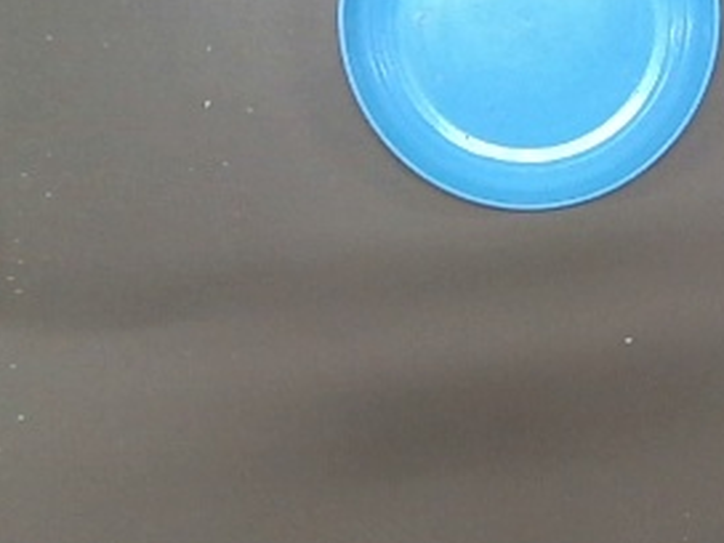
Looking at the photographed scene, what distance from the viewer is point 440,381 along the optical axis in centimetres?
60.2

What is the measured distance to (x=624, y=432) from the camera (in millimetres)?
598

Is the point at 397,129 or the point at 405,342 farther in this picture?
the point at 405,342

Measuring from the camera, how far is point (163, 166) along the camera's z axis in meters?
0.588

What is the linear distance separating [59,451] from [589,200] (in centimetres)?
34.1

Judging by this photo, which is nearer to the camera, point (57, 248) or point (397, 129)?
point (397, 129)

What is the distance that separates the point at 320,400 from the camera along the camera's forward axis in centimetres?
61.2

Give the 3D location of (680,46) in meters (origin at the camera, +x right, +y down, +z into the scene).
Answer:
(0.170, -0.120, 0.530)

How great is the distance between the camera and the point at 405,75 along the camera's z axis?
0.553m

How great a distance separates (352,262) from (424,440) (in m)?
0.114

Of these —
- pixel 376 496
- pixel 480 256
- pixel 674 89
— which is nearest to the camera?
pixel 674 89

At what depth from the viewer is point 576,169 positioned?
0.554 m

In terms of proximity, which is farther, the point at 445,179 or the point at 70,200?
the point at 70,200

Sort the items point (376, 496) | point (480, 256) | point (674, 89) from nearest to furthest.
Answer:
point (674, 89), point (480, 256), point (376, 496)

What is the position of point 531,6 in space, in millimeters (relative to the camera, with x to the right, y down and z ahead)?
(90, -142, 540)

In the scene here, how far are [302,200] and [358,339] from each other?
0.086m

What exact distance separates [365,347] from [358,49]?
17.1 centimetres

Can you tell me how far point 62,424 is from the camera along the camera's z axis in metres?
0.631

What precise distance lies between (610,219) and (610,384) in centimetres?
9.8

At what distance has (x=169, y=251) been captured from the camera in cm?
60.0

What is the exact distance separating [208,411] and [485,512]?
0.568ft

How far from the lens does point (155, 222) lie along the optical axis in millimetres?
596

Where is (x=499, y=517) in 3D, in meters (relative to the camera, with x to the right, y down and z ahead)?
(0.083, 0.146, 0.619)
